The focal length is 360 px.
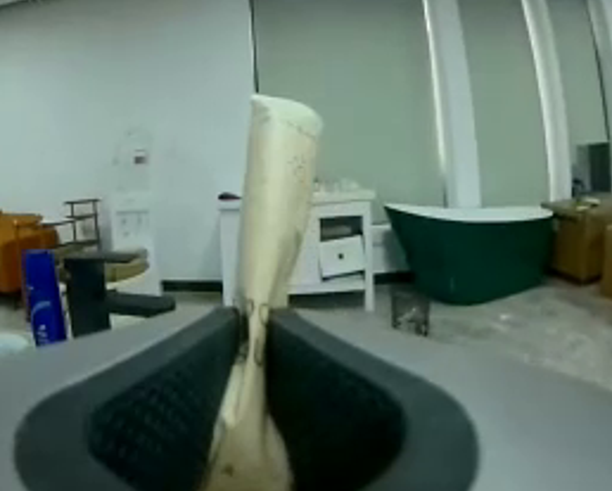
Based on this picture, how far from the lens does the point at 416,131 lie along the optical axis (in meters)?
2.91

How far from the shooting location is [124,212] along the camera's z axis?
2367 millimetres

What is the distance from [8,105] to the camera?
8.342ft

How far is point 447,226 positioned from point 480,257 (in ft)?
1.11

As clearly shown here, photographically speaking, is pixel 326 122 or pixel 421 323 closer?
pixel 421 323

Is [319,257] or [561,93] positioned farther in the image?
[561,93]

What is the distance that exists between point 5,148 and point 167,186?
174.4 cm

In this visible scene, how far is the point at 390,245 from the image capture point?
286.4 cm

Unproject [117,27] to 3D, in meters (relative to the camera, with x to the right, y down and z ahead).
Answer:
(-1.671, -1.858, 2.467)

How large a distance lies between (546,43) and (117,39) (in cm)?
398.4

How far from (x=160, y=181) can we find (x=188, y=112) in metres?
0.63

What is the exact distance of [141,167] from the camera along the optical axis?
2.40 metres

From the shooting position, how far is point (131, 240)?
2.41m

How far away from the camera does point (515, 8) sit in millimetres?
2682

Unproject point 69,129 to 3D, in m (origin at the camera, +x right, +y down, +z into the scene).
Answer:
(-2.098, -0.929, 2.641)

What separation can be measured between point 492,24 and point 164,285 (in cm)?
373.5

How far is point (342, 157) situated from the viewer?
2913 millimetres

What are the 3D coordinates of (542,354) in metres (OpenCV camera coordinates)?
(1.233, 0.631, 1.823)

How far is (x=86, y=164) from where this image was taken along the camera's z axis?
8.924 feet

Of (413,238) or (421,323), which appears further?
(413,238)

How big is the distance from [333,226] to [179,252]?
1.34 metres
